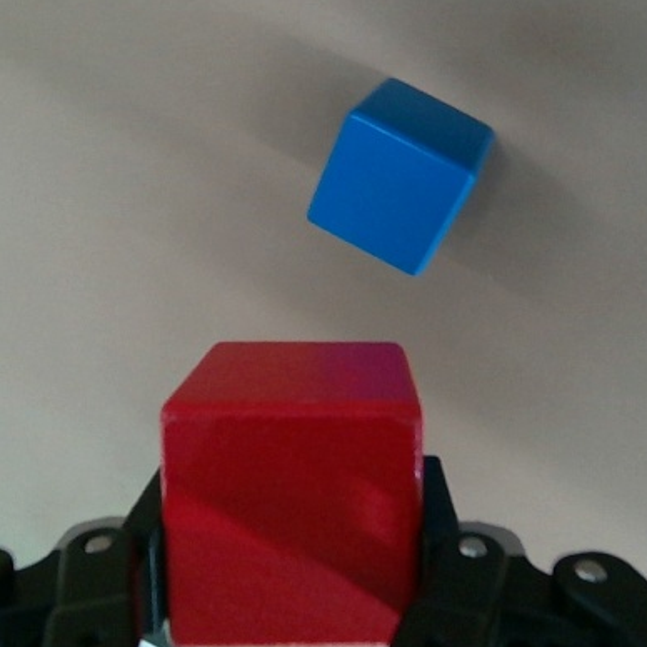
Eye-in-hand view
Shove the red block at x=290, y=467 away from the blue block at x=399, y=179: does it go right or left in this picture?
left
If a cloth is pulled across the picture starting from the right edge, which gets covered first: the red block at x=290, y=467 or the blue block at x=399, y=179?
the blue block
